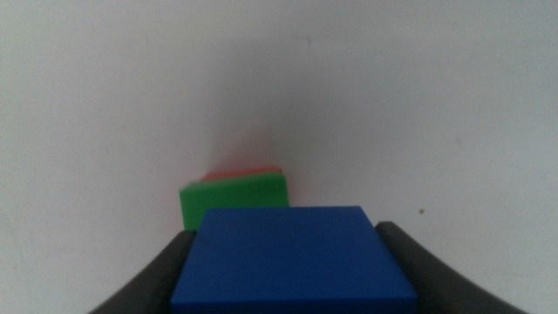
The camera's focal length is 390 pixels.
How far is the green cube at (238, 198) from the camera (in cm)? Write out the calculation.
Actual size: about 5.3 cm
Edge pixels: (181, 208), (287, 191)
Size in the image = sqrt((287 - 181)^2 + (208 - 191)^2) = 107 px
Depth = focal length * actual size / size in the image = 390 * 5.3 / 107 = 19.3 cm
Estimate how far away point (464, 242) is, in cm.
29.2
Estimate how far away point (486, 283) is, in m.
0.29
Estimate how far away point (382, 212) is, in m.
0.29
